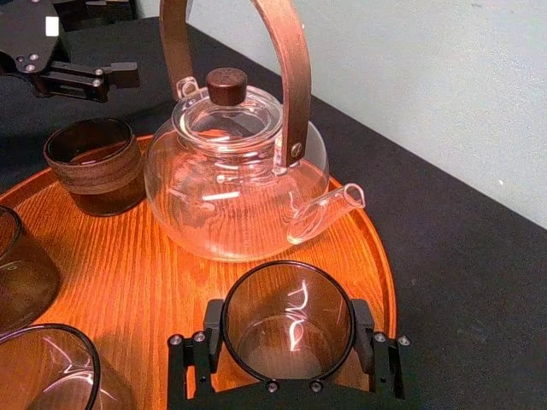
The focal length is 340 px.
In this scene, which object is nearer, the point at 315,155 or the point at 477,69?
the point at 315,155

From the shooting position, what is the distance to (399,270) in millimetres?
261

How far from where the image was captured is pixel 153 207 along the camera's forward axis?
257 mm

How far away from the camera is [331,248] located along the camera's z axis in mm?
272

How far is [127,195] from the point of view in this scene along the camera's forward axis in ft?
0.958

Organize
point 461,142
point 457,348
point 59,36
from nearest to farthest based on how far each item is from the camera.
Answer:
point 457,348 < point 59,36 < point 461,142

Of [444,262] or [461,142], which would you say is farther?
[461,142]

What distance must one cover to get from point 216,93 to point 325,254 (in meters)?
0.145

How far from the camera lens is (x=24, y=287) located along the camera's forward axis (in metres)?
0.212

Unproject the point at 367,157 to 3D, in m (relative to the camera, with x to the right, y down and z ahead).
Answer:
(0.100, -0.057, 0.364)

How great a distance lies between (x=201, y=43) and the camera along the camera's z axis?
2.037 feet

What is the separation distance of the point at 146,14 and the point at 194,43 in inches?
12.89

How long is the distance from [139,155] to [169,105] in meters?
0.179

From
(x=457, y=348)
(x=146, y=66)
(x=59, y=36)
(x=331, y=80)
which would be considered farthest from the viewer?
(x=146, y=66)

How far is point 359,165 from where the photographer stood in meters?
0.355

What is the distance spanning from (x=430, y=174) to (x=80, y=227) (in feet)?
1.099

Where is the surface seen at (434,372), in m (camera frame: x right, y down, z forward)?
(0.099, 0.101, 0.207)

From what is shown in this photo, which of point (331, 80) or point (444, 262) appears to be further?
point (331, 80)

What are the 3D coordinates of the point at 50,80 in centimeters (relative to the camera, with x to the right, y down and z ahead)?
(-16.4, -9.5, 24.3)

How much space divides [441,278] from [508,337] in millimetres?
55

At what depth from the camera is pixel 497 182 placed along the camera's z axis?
0.313 meters

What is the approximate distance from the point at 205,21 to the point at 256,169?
561 millimetres

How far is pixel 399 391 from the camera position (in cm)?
13.8
